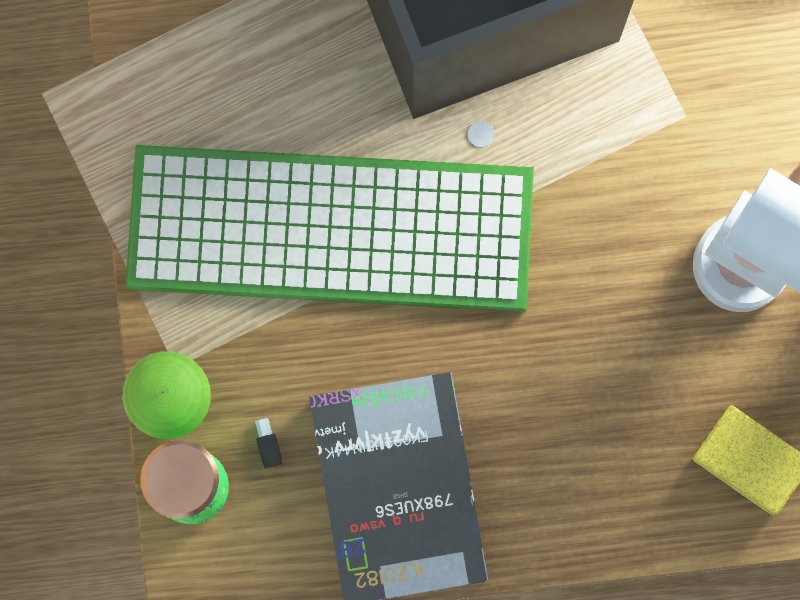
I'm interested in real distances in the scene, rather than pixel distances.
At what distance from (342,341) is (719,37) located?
439 millimetres

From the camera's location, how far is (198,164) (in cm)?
223.9

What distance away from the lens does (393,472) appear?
7.173ft

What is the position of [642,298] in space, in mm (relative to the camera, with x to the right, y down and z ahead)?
(217, -1, 2240)

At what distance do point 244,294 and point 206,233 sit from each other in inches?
2.53

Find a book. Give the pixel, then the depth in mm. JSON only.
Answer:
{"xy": [398, 488], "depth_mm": 2184}

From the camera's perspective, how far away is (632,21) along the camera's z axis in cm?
227.2

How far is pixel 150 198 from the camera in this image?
7.335 ft

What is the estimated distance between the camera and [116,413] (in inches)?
113.86

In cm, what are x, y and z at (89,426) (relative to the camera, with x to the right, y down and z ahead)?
(-35.8, 14.6, 289.0)

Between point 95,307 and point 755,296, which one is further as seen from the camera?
point 95,307

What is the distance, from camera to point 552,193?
2.252 meters

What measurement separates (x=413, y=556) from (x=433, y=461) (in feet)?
0.277

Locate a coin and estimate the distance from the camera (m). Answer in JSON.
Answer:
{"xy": [480, 134], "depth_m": 2.257}

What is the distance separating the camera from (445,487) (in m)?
2.184

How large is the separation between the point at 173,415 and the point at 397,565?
234 mm

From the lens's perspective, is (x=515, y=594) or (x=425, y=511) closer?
(x=425, y=511)

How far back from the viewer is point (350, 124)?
2.261 metres
